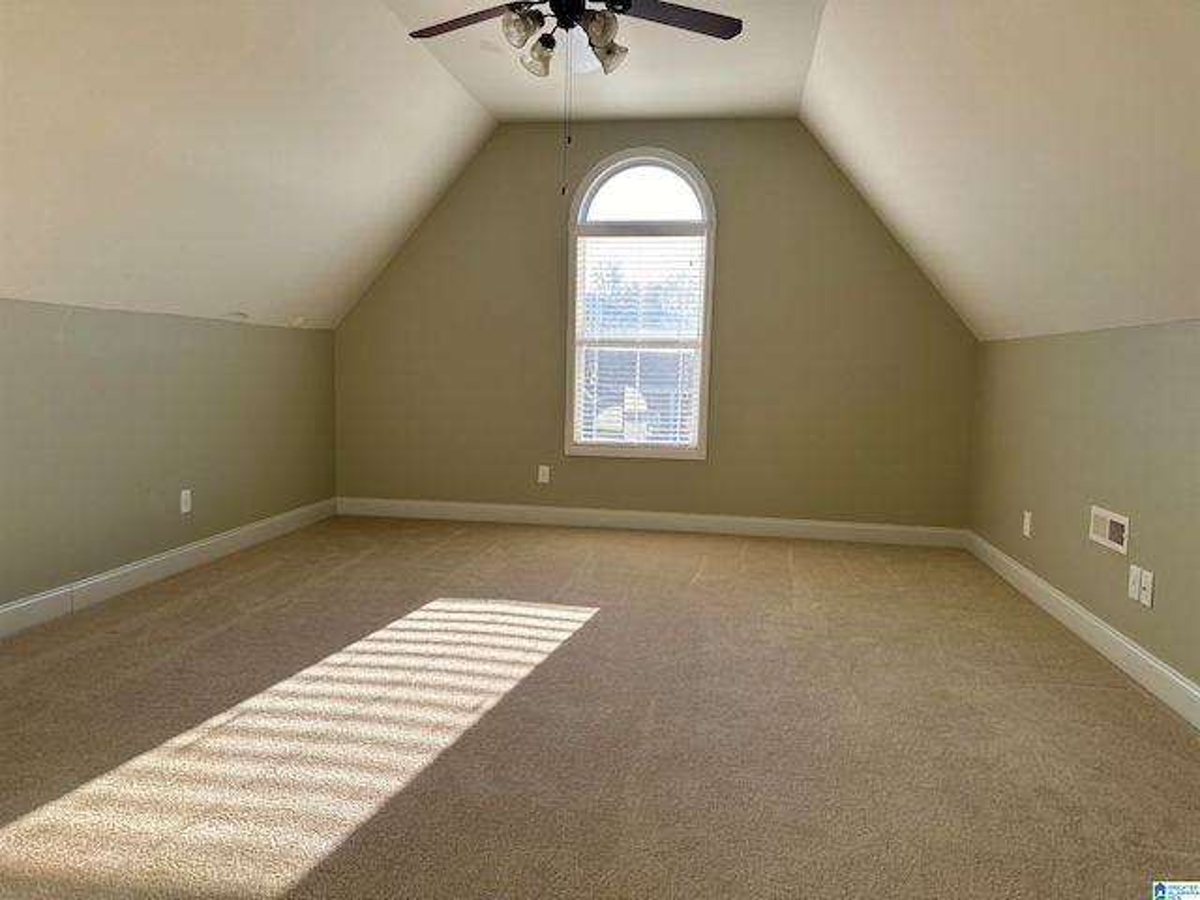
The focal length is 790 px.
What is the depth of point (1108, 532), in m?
3.221
